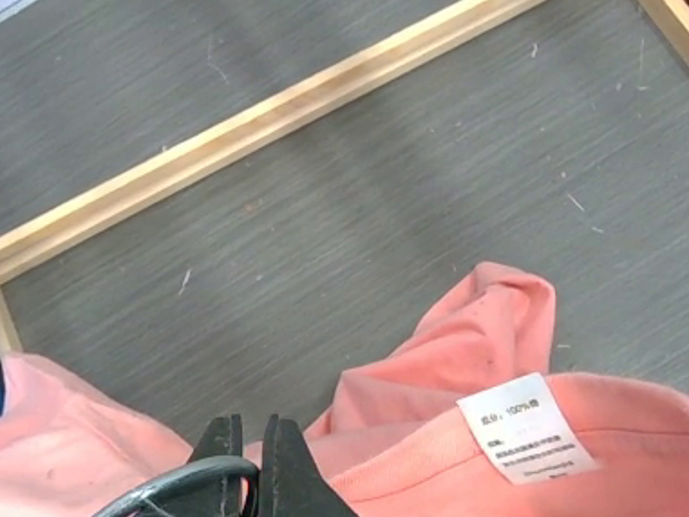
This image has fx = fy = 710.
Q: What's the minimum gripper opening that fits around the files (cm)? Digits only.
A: no files in this image
Q: Is a white label in the frame?
A: yes
